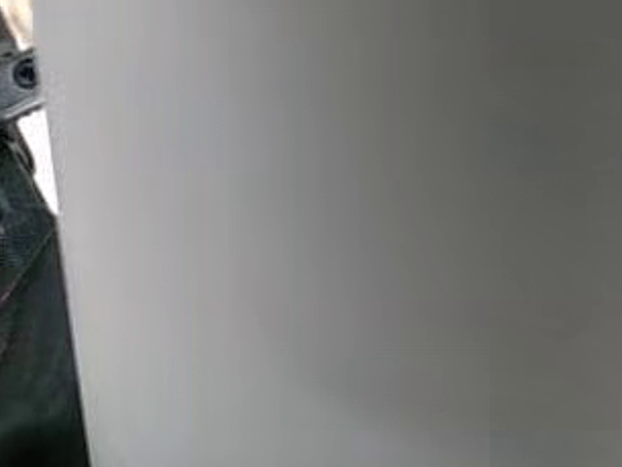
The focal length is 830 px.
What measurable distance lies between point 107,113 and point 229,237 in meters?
0.012

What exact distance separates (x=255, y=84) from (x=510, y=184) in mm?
17

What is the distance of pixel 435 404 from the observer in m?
0.064

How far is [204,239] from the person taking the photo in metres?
0.059

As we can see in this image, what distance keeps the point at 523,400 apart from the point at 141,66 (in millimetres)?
36

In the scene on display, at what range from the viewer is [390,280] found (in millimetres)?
59

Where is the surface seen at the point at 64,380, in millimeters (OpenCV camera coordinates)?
(-20, 12, 67)

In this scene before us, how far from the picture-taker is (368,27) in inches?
1.94

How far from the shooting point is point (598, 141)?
5.2 cm

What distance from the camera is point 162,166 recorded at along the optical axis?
57mm

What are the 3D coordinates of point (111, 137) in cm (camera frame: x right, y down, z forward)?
(-1.4, -0.7, 5.7)

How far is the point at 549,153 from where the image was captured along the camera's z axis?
0.173 feet

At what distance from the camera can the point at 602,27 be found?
49 millimetres

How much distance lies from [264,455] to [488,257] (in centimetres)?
2.4

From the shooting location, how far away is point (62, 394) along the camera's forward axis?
0.066 meters

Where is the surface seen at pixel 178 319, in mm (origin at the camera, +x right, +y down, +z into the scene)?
(-10, 6, 63)

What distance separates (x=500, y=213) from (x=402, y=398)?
0.66 inches
